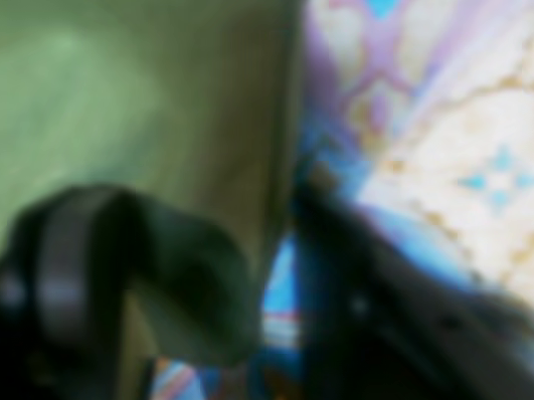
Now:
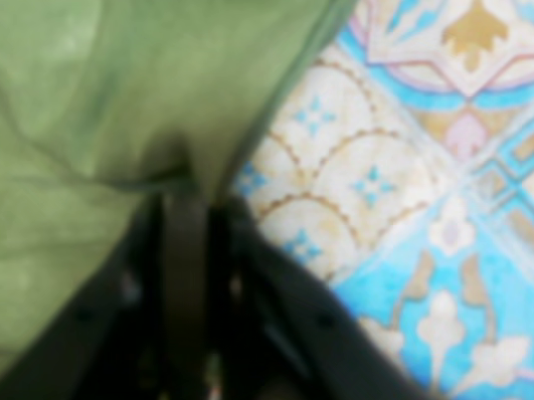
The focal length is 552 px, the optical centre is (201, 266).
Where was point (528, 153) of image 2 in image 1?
out of view
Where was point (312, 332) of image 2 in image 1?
on the gripper
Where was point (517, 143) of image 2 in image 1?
out of view
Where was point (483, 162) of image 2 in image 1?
out of view
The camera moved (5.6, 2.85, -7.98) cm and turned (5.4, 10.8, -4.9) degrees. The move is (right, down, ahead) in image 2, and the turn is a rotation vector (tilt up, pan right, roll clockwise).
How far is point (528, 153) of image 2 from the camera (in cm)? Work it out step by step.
Match in image 1: out of view, so can't triangulate
Depth ≈ 15.0 cm
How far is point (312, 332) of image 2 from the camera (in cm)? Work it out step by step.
Match in image 1: it moves with the camera, so can't triangulate
Depth ≈ 8.1 cm
